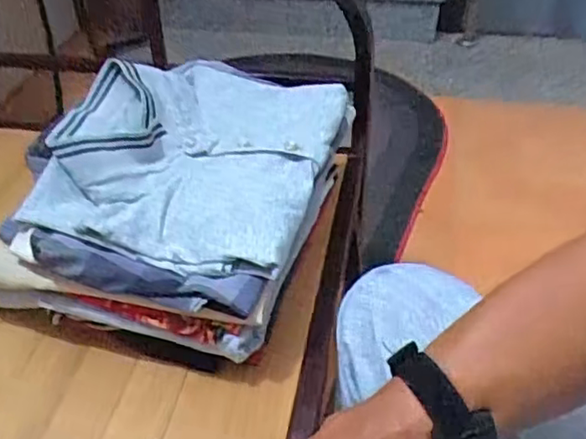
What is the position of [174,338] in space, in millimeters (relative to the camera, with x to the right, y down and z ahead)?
(-101, 101, 557)

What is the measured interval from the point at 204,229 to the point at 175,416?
0.161 meters

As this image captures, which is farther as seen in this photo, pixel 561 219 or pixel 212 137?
pixel 561 219

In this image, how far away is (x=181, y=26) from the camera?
1.132m

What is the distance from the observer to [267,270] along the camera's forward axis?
521mm

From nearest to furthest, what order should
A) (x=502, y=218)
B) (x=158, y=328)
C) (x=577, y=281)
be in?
(x=577, y=281), (x=158, y=328), (x=502, y=218)

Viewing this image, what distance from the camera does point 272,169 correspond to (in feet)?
1.935

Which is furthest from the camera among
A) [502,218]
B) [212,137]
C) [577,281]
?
[502,218]

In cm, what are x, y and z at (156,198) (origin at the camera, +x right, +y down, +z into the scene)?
(-12.4, -1.9, 59.4)

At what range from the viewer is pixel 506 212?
1551 mm

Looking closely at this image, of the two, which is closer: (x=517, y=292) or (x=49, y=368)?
(x=517, y=292)

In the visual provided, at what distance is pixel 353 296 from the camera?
587 mm

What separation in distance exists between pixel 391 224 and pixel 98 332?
1010 millimetres

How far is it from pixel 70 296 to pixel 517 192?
4.065ft

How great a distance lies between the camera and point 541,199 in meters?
1.566

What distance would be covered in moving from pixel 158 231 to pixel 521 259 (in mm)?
1245

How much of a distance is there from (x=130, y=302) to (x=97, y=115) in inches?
8.31

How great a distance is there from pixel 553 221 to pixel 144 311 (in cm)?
129.4

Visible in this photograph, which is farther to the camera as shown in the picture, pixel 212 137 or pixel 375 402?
pixel 212 137

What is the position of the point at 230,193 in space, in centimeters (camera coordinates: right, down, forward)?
(-5.5, -2.2, 57.4)

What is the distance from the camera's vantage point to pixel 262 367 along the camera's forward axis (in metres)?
0.586

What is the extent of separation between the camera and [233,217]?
0.550m

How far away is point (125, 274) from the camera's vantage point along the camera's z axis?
532 millimetres
